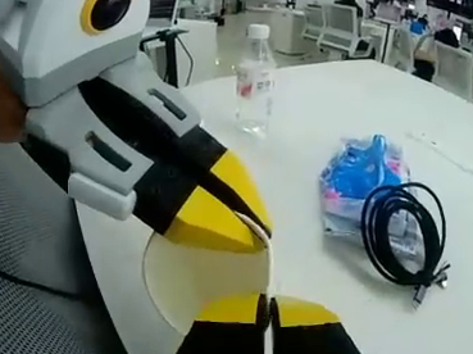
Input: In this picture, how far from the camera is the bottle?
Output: ~38.4 centimetres
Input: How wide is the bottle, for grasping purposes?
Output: ~5.6 centimetres
